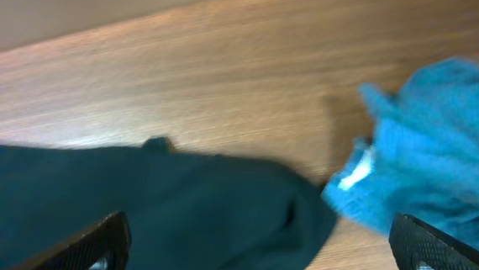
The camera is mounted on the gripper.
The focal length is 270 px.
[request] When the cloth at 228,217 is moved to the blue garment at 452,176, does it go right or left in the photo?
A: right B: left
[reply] A
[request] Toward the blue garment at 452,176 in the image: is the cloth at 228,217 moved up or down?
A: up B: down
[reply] A
